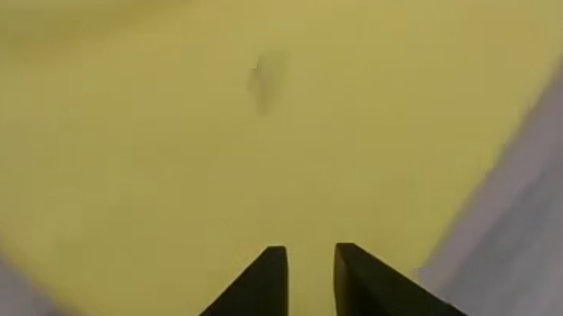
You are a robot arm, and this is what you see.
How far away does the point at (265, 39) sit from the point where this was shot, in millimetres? Roughly 172 millimetres.
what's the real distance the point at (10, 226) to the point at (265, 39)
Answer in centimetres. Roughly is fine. They're about 10 centimetres apart.
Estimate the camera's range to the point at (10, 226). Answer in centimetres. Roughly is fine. That's 15 centimetres.
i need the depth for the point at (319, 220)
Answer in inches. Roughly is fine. Maybe 6 inches.
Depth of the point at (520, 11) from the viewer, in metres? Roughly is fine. Maybe 0.19 metres.
